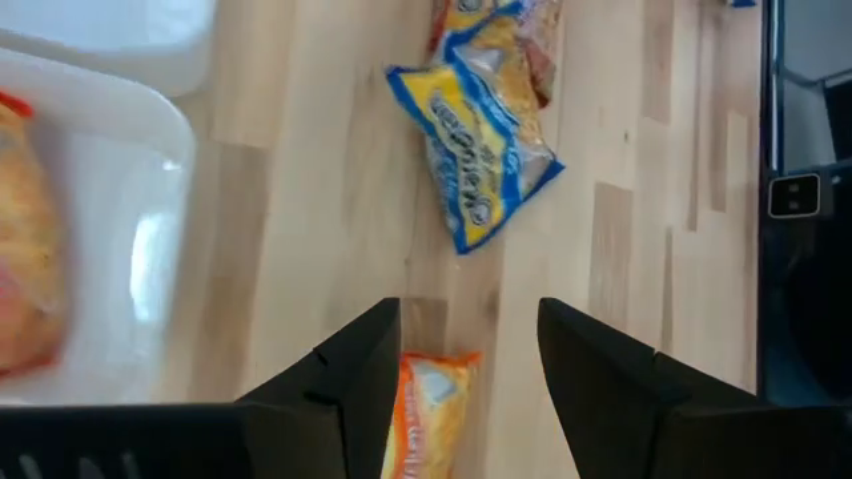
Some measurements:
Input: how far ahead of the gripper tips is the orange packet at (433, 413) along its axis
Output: 117 mm forward.
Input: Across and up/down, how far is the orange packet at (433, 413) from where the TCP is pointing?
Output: 9 mm left and 134 mm down should do it.
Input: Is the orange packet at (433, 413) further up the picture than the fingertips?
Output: No.
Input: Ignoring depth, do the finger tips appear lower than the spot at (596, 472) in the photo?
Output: No.
